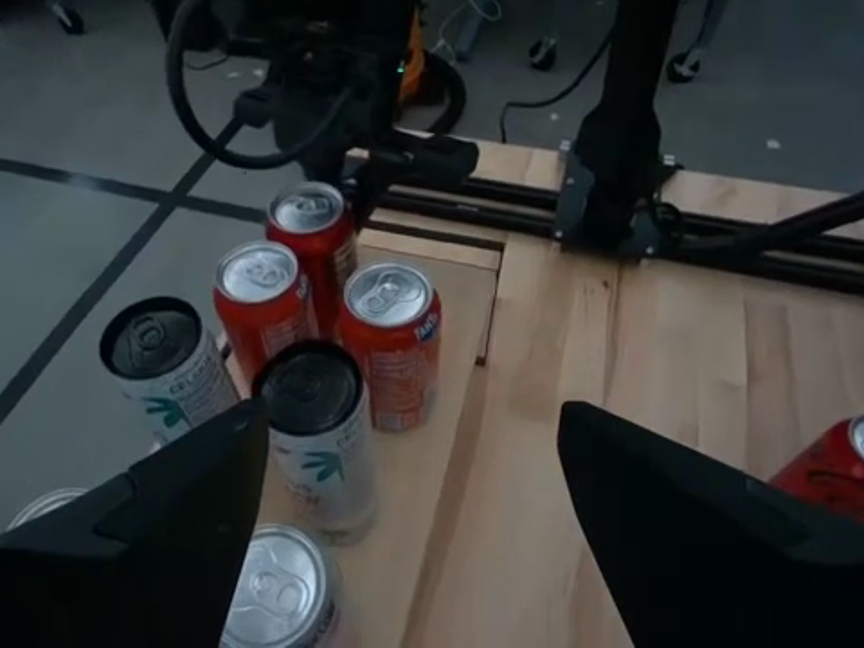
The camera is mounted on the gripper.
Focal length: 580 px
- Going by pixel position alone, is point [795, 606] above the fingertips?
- No.
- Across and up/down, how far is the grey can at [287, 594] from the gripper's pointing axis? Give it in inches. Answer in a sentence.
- To line the gripper up with the grey can at [287, 594] in its own frame, it should move 1.7 inches left and 5.4 inches down.
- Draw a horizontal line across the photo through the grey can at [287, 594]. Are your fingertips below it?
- No.
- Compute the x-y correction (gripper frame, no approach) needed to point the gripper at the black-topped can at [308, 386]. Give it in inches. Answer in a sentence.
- To line the gripper up with the black-topped can at [308, 386] in its own frame, it should move 1.5 inches left and 2.6 inches down.
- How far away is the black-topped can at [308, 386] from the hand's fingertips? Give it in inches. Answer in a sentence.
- The distance separating the black-topped can at [308, 386] from the fingertips is 7.0 inches.
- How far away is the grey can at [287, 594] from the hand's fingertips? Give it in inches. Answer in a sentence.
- The distance separating the grey can at [287, 594] from the fingertips is 6.9 inches.
